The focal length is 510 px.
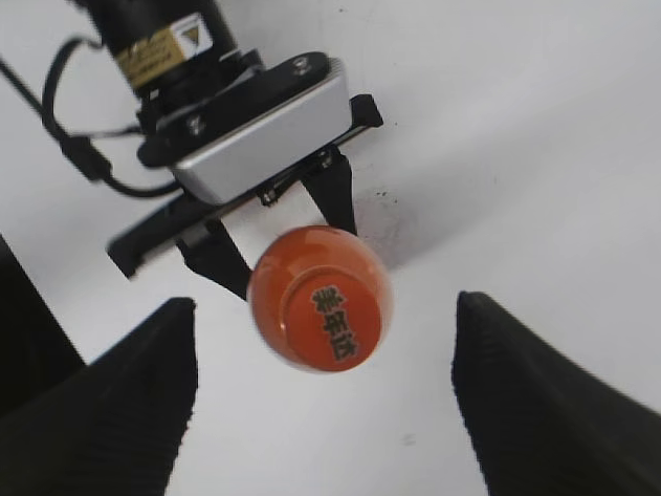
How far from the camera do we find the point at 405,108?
16.05 inches

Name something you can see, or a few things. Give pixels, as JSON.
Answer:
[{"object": "cap", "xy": [334, 324]}]

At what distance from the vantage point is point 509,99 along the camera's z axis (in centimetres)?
40.8

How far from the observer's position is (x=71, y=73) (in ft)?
1.317

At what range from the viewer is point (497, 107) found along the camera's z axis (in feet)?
1.340

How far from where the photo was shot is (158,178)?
40.3 cm

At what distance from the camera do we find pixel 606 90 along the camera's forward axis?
0.409 meters

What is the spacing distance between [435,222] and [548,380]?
1.088 ft

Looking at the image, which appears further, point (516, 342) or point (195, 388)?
point (195, 388)

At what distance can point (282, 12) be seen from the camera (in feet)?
1.330

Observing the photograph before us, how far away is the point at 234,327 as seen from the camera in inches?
16.12

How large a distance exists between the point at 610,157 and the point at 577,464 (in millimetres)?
404

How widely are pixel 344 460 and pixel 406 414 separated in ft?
0.199

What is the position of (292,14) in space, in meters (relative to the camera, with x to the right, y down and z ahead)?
(-0.030, -0.186, 0.406)

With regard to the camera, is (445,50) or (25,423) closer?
(25,423)

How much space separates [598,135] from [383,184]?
0.577 ft

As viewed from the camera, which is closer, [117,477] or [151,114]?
[117,477]

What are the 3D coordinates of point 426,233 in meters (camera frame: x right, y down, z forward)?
(0.077, -0.012, 0.409)
